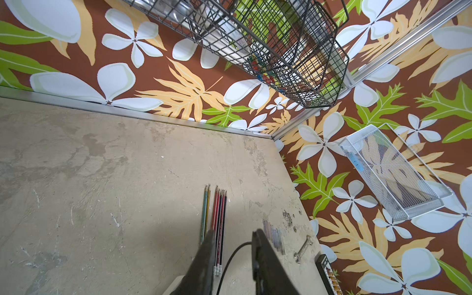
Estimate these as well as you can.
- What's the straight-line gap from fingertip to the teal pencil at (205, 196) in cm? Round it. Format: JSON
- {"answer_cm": 34}
